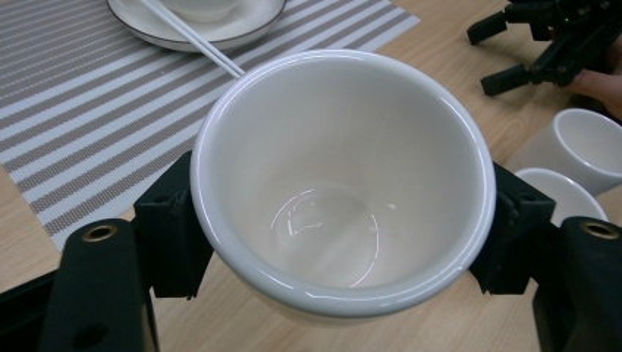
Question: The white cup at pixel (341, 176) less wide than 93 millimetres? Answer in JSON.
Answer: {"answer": true}

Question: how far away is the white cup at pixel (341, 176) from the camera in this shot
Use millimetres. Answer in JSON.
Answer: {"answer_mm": 129}

